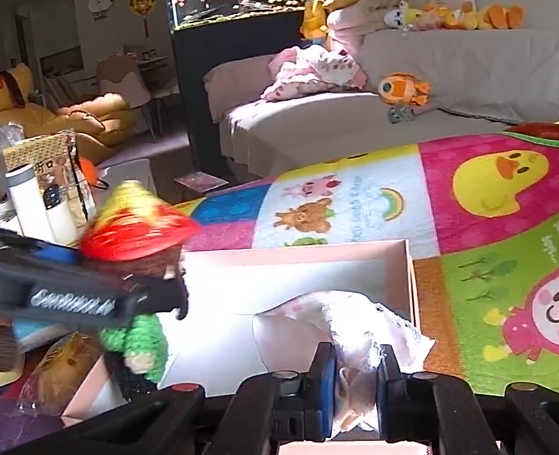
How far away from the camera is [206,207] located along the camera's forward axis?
579mm

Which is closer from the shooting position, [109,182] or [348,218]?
[348,218]

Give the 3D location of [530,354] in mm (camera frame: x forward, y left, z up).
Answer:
(263, -167, -85)

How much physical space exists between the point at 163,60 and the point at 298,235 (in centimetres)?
432.9

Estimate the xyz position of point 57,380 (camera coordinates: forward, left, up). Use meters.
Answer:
(0.283, 0.162, -0.104)

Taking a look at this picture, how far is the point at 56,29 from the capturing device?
4.874m

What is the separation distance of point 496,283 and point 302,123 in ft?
3.996

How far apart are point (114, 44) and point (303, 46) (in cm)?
369.3

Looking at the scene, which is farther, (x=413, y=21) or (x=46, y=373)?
(x=413, y=21)

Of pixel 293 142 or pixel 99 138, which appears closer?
pixel 293 142

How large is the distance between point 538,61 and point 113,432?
1.231 m

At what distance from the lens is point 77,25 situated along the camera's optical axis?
4865 mm

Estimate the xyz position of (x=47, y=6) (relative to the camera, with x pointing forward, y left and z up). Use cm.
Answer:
(471.5, 303.5, 276.2)

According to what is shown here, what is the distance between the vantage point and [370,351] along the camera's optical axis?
0.401ft

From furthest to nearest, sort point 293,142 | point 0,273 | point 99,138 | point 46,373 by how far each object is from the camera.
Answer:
point 99,138 → point 293,142 → point 46,373 → point 0,273

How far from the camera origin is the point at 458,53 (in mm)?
1304

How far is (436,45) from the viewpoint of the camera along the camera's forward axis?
140.8 centimetres

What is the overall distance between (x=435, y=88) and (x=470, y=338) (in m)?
1.317

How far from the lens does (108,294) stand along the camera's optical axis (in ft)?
0.553

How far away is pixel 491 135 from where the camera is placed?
0.526 metres

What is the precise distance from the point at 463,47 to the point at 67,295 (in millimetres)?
1424

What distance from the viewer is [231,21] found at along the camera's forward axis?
2.276 m

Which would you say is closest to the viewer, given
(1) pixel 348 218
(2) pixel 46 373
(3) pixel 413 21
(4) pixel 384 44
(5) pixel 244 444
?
(5) pixel 244 444
